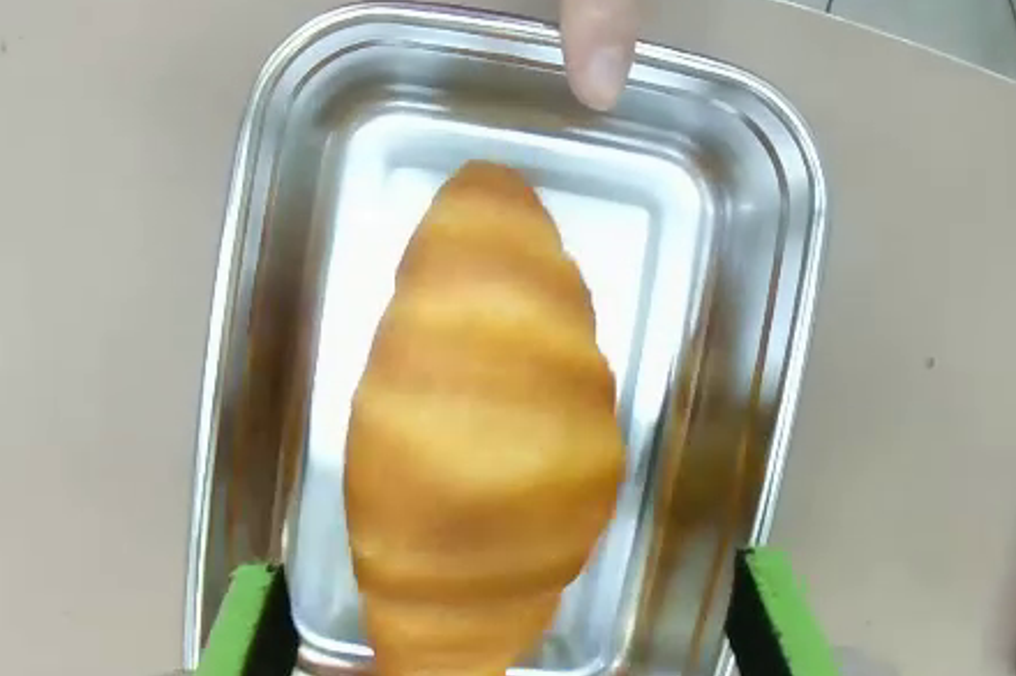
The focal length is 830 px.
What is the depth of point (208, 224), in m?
0.220
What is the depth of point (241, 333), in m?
0.177
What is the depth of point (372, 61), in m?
0.177
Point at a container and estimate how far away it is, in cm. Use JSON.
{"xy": [257, 222], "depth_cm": 17.2}
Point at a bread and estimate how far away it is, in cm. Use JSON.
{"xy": [481, 439], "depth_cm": 17.2}
